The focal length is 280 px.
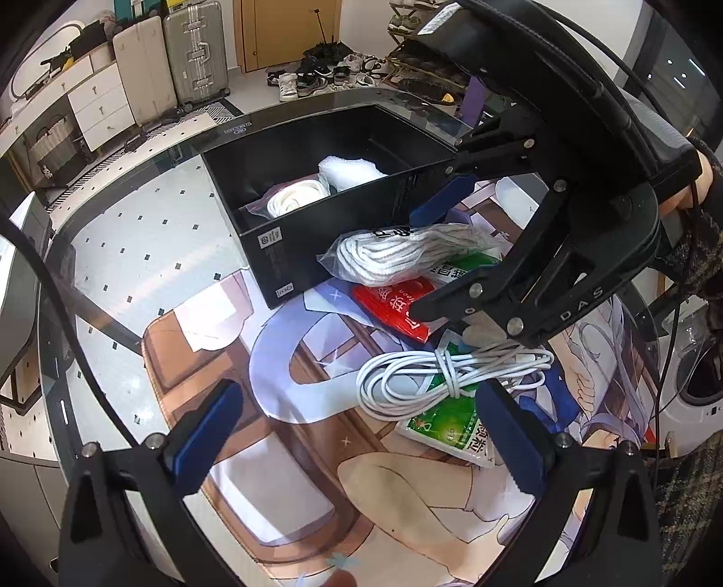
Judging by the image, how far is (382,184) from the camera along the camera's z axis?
158 mm

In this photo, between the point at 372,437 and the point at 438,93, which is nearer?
the point at 372,437

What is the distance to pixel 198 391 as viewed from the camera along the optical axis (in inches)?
6.19

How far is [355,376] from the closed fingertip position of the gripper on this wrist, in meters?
0.048

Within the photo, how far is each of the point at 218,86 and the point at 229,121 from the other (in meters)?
1.523

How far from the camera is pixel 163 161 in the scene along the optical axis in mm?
295

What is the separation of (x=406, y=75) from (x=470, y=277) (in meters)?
1.982

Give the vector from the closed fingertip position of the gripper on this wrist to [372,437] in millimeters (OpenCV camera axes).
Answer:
(8, 51, 27)

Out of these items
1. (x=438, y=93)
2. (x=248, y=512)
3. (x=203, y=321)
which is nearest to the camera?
(x=248, y=512)

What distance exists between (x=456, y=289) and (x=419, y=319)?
34 mm

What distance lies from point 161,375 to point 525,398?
0.273 m

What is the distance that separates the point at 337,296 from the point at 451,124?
40.4cm

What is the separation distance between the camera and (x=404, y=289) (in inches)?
6.80

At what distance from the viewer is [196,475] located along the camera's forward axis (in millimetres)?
64

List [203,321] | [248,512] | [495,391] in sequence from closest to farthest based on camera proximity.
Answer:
[495,391]
[248,512]
[203,321]

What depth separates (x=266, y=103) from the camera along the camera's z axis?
1212 mm

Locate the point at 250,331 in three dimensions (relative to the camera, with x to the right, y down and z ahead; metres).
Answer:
(-0.076, 0.022, 0.182)

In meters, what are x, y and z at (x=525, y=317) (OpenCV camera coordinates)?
(0.063, 0.007, 0.091)

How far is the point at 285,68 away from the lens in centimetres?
153.9

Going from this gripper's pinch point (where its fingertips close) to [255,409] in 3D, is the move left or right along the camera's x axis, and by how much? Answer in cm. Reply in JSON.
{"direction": "left", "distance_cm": 6.6}

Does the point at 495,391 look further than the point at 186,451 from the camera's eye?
Yes

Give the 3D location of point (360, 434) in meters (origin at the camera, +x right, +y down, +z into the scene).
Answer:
(0.000, 0.084, 0.158)

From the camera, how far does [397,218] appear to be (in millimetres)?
196

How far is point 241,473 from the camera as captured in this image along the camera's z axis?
0.137 meters

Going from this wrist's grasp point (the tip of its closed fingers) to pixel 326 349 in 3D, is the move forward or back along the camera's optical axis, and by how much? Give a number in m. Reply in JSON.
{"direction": "forward", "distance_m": 0.052}

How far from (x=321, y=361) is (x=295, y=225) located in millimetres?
88
